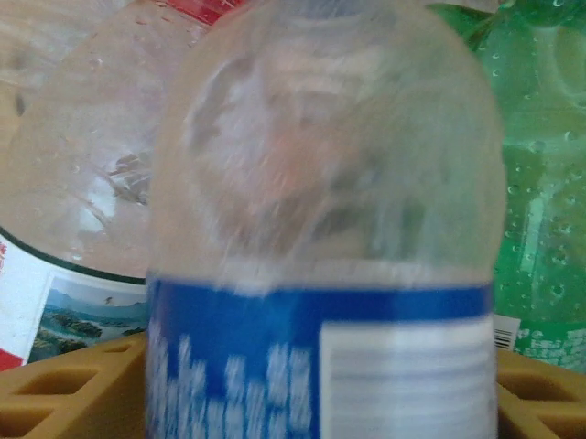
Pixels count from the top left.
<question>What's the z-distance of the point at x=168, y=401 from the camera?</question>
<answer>0.052 meters.</answer>
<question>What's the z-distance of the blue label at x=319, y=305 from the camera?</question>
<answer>0.047 meters.</answer>
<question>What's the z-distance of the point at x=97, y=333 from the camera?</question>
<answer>0.083 meters.</answer>
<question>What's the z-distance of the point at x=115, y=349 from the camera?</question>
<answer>0.080 meters.</answer>
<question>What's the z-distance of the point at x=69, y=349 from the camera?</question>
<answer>0.082 meters.</answer>
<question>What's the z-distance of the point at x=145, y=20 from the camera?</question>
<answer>0.116 meters.</answer>
